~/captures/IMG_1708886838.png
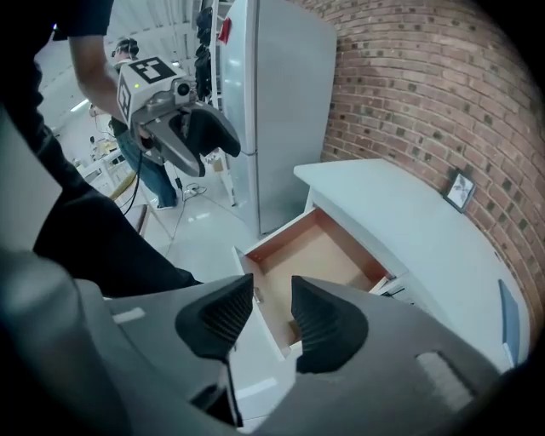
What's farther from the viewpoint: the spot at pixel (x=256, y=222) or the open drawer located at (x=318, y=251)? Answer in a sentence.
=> I think the spot at pixel (x=256, y=222).
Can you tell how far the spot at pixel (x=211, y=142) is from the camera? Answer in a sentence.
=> It's roughly 17.2 cm from the lens.
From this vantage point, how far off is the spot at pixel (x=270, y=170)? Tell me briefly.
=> Close to 69.4 cm.
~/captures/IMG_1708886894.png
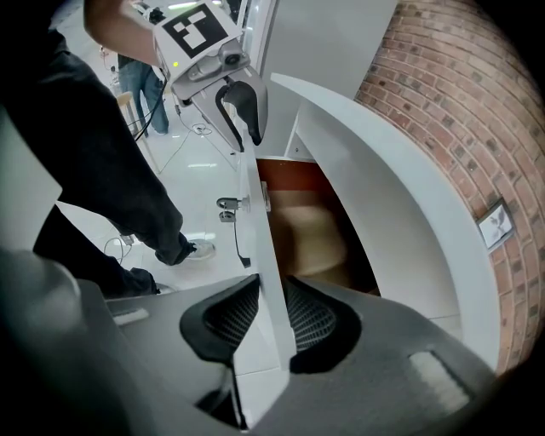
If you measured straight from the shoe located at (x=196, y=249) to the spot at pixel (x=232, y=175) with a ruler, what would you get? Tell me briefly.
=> Roughly 60.3 cm.
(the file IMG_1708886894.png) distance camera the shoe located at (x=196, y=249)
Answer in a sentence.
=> It's roughly 62.9 cm from the lens.
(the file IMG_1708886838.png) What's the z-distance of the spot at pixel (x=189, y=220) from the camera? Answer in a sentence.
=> I'd estimate 110.0 cm.
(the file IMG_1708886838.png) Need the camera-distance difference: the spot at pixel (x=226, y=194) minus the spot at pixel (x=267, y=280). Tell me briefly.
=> Roughly 101.2 cm farther from the camera.
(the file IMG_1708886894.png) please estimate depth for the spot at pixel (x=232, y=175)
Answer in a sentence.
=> The depth is 96.3 cm.
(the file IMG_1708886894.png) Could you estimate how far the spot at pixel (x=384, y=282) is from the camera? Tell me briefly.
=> Looks like 8.3 cm.
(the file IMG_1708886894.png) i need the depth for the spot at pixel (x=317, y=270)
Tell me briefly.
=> About 24.3 cm.
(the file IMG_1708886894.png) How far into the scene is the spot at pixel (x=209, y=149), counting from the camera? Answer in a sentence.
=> It's roughly 107.9 cm from the lens.
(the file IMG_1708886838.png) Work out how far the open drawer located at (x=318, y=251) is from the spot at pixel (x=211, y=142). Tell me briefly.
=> About 42.2 cm.
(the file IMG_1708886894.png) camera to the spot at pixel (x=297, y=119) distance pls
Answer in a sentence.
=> Its depth is about 20.9 cm.
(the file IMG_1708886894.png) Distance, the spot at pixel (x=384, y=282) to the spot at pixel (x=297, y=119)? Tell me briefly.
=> Best guess: 27.4 cm.
